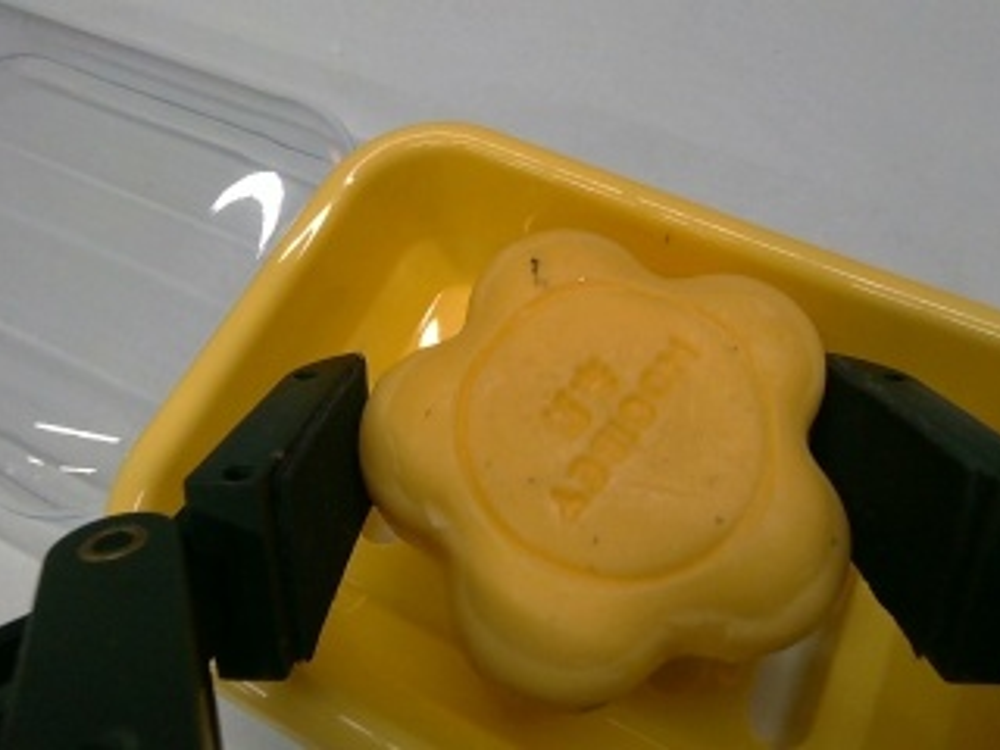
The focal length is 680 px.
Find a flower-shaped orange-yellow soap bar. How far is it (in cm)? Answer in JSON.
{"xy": [589, 460], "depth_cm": 8.1}
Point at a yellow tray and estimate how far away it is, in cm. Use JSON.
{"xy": [445, 189], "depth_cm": 12.0}
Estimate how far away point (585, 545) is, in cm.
7.7
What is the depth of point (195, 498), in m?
0.06
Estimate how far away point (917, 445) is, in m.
0.07
